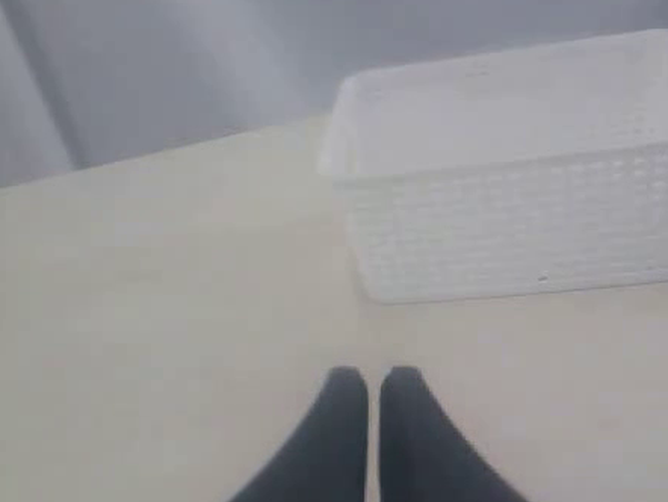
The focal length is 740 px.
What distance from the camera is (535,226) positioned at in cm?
38.1

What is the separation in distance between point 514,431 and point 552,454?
0.066 feet

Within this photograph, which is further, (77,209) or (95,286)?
(77,209)

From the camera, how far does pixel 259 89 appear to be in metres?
0.758

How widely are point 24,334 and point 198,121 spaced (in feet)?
1.080

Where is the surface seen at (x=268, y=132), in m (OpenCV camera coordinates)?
(-0.061, -0.110, 0.693)

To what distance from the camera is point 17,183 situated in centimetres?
72.9

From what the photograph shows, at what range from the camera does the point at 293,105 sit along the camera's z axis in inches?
30.51

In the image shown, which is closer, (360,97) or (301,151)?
(360,97)

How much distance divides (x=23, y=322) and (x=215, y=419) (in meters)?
0.185

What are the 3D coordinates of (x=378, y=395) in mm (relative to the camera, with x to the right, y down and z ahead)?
(6, 20, 104)

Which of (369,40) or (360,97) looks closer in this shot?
(360,97)

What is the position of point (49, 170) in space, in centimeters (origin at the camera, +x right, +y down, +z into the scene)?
(-27.3, -7.8, 73.6)

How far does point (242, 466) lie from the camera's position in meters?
0.355

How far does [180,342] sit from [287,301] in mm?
67

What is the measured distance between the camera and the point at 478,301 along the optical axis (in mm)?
414

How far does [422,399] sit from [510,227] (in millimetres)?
293

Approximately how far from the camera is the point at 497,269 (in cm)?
40.2

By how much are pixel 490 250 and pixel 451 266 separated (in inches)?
0.96

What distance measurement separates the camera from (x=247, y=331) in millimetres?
441

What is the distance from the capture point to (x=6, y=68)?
678 millimetres

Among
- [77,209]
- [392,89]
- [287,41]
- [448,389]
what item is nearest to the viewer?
[448,389]

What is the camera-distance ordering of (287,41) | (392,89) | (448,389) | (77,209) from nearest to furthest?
1. (448,389)
2. (392,89)
3. (77,209)
4. (287,41)
